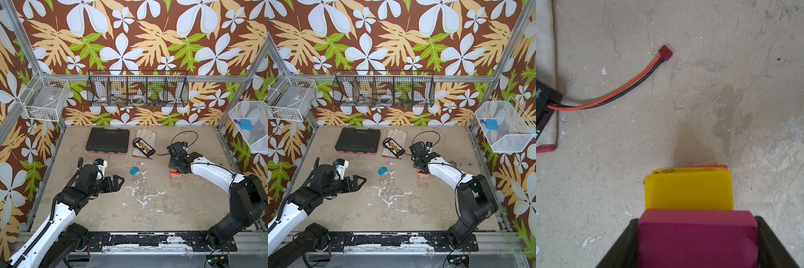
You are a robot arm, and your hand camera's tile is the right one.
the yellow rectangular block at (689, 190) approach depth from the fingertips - 2.3cm.
